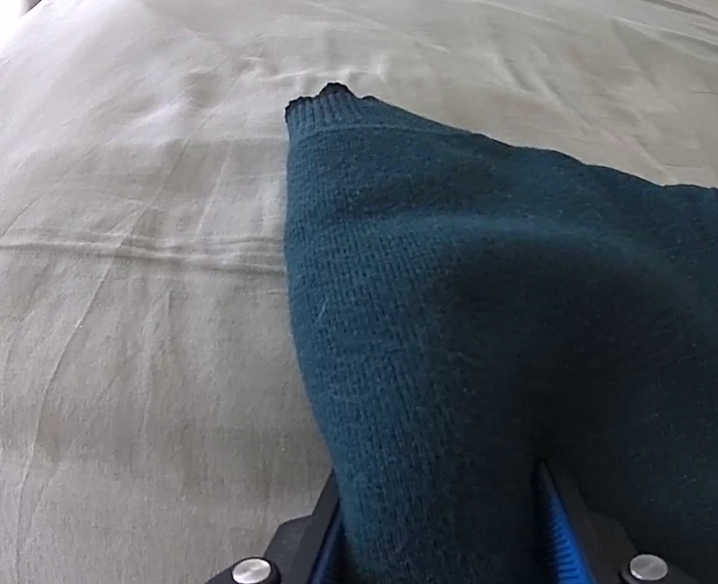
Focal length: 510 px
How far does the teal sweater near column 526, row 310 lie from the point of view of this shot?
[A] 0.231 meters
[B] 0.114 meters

[B]

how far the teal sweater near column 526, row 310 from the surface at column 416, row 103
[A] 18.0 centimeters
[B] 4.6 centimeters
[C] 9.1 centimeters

[A]

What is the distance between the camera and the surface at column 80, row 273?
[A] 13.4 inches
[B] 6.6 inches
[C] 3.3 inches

[B]

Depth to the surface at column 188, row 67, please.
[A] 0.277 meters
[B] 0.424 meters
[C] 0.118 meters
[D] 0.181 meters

[A]

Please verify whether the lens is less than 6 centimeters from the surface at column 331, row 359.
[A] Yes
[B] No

[B]

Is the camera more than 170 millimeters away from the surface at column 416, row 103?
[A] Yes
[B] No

[A]

